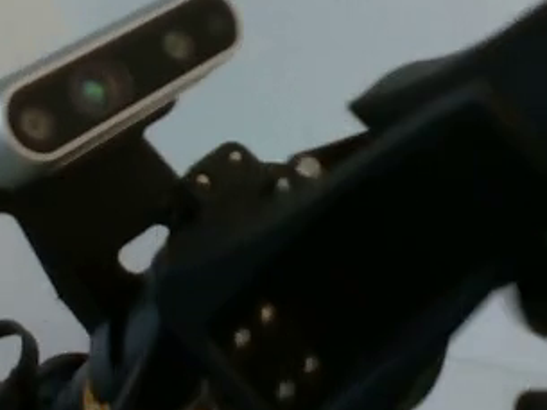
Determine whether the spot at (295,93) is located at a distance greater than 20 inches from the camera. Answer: Yes
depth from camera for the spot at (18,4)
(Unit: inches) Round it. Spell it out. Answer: Forty-five inches
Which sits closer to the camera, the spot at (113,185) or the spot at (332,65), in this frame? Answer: The spot at (113,185)
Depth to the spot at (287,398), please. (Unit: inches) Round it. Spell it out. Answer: Eight inches
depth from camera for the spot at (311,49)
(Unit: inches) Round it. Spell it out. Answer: Thirty-four inches
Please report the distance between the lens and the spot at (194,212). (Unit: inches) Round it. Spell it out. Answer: Nine inches
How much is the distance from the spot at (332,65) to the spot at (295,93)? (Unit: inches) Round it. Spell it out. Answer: Two inches
